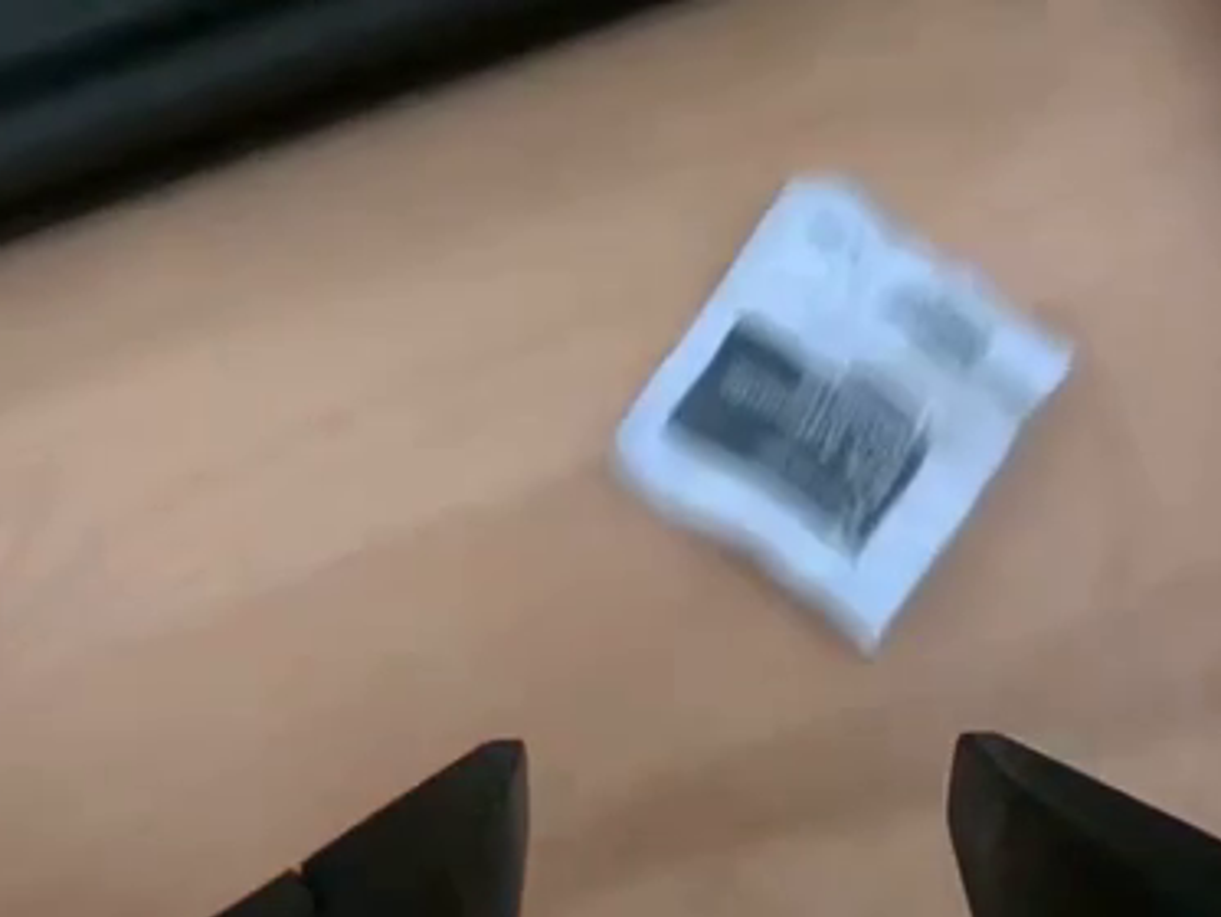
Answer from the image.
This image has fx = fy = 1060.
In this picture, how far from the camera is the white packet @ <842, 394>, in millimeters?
Roughly 160 millimeters from the viewpoint.
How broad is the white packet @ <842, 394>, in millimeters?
50 millimeters
